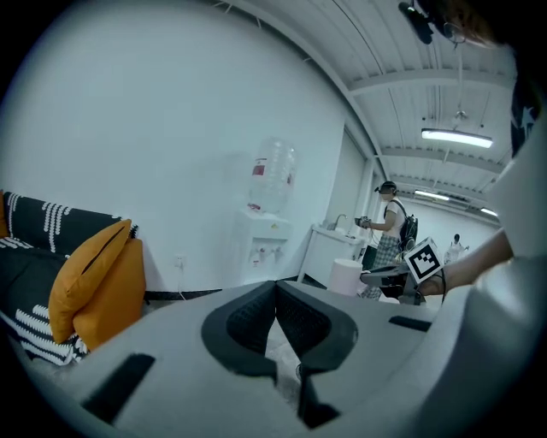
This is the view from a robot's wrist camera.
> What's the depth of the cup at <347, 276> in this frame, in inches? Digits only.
11.1
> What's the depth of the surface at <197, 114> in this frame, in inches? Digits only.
24.8
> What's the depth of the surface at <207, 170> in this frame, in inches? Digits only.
30.4
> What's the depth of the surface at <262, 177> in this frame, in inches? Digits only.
27.6
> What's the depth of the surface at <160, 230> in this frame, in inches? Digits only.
26.7
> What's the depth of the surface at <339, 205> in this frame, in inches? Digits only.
84.4
